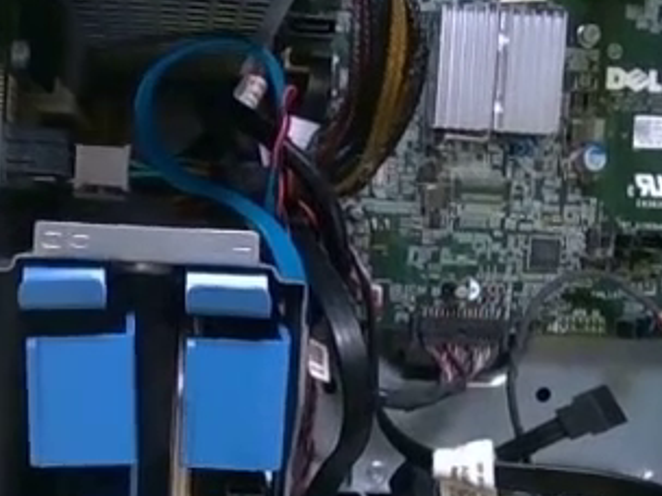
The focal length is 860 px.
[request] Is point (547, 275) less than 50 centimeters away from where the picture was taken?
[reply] yes
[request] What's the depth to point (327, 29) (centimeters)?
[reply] Approximately 29.8 centimeters.
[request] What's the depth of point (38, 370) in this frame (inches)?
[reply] The camera is 6.3 inches from point (38, 370).
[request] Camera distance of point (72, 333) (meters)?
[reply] About 0.164 meters from the camera.
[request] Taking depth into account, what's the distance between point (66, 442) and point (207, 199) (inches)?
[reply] Best guess: 3.3 inches.
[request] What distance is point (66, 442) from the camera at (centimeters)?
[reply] Somewhere near 16.2 centimeters.
